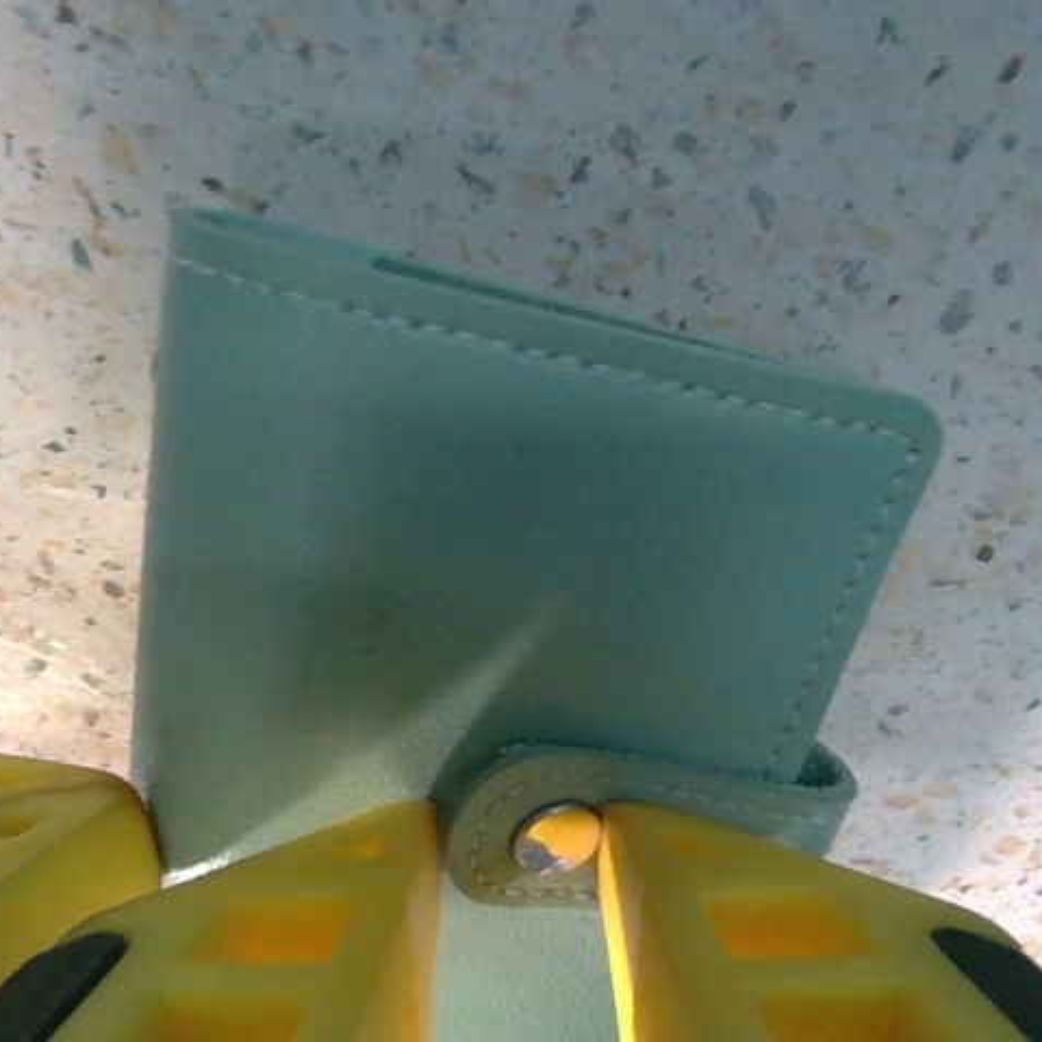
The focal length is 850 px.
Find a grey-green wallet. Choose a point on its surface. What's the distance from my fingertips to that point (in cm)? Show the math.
Where the fingertips would meet: pixel (521, 845), depth: about 9.3 cm
Grey-green wallet: pixel (498, 552), depth: about 7.8 cm
Ahead = object depth - fingertip depth = 7.8 - 9.3 = -1.5 cm
Right of the fingertips: about -0.2 cm
Down from the fingertips: about -3.3 cm
Total distance = sqrt(ahead^2 + right^2 + down^2) = sqrt((-1.5)^2 + (-0.2)^2 + (-3.3)^2) = 3.6 cm
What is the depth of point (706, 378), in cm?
7.3
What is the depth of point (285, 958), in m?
0.072
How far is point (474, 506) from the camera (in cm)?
7.7
